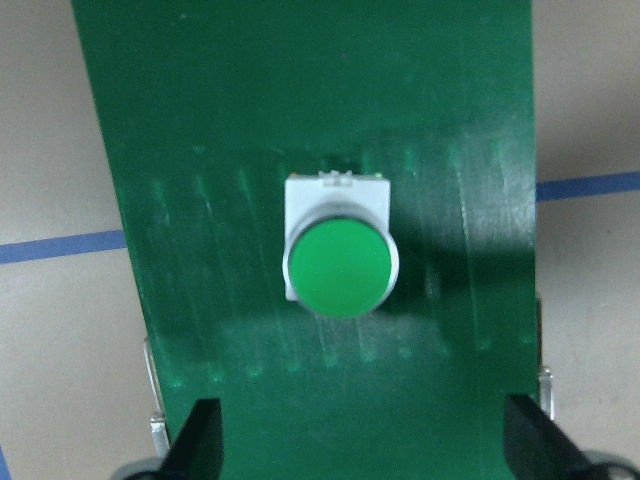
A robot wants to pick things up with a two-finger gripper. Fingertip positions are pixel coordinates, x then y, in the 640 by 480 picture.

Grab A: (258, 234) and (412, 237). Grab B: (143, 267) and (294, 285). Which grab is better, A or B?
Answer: A

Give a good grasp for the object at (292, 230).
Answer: [[255, 232], [416, 235]]

